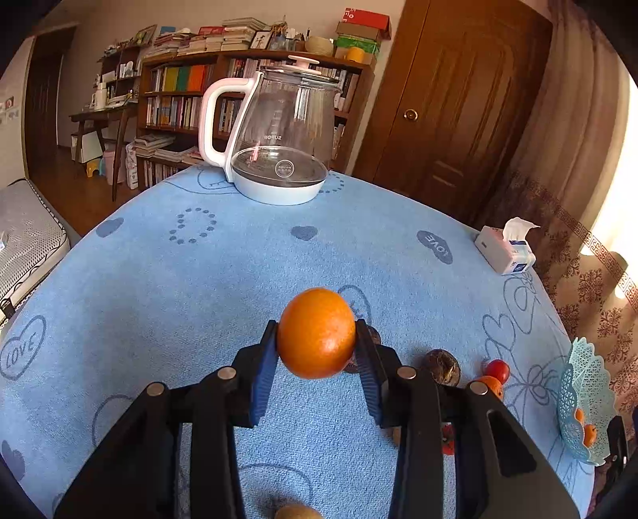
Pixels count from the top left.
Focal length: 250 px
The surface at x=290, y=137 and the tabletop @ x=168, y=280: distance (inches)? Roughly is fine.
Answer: 9 in
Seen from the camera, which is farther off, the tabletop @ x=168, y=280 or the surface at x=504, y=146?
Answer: The surface at x=504, y=146
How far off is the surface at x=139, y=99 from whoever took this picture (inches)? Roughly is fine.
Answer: 46 in
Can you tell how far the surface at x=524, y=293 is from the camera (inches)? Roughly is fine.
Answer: 13 in
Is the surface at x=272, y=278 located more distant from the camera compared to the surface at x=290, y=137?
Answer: No
